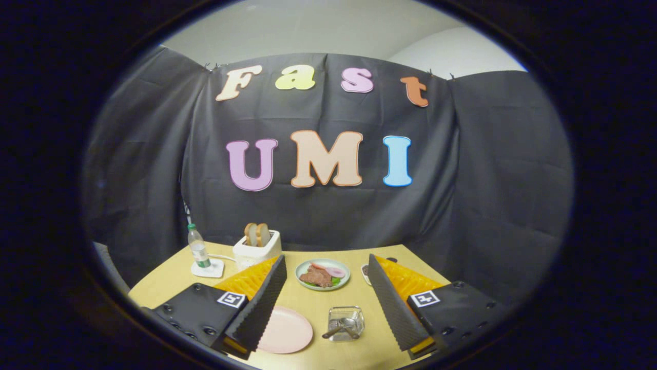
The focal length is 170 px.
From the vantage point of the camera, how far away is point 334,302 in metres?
0.397

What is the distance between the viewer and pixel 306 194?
789 millimetres

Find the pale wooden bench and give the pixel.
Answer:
[169, 282]

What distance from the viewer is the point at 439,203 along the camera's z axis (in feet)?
2.583

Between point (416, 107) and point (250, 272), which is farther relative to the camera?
point (416, 107)

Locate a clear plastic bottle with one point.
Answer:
[197,248]

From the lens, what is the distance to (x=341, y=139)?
30.32 inches

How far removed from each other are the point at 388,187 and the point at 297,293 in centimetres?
66.8

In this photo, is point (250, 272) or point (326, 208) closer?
point (250, 272)

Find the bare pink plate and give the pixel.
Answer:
(284, 330)

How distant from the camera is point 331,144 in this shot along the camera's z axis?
769mm

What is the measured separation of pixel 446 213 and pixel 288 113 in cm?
104.6

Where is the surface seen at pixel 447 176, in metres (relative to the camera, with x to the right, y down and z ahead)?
(0.635, -0.102, 0.765)

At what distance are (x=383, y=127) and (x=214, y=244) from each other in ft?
3.608

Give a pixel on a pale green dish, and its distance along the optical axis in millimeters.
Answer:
(322, 274), 497 millimeters

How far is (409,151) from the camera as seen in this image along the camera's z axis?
2.596 ft

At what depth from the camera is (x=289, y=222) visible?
0.798 metres

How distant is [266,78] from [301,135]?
491 millimetres

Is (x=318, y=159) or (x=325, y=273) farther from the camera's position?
(x=318, y=159)

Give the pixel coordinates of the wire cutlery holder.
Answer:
[347,321]

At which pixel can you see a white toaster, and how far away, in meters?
[256, 251], 0.418 meters

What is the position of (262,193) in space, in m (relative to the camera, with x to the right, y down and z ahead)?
(-0.340, 0.010, 0.771)

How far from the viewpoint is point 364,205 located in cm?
81.2
